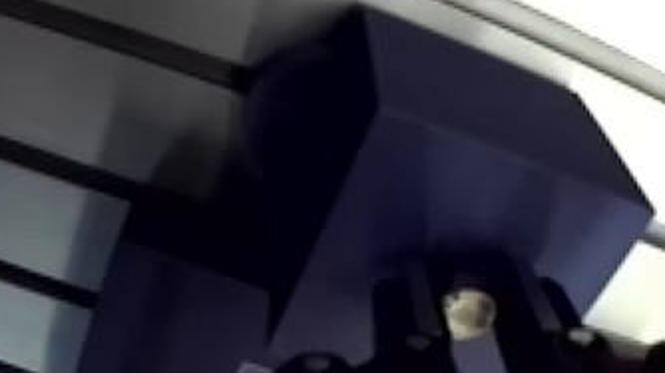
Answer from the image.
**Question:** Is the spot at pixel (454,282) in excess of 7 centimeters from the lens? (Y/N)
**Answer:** Y

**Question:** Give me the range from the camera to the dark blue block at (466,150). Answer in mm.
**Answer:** About 170 millimeters

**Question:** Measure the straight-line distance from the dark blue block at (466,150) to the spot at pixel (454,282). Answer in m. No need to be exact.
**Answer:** About 0.03 meters

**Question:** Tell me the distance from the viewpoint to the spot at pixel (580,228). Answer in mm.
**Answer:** About 179 millimeters

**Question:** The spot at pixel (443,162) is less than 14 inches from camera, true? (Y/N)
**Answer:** Y

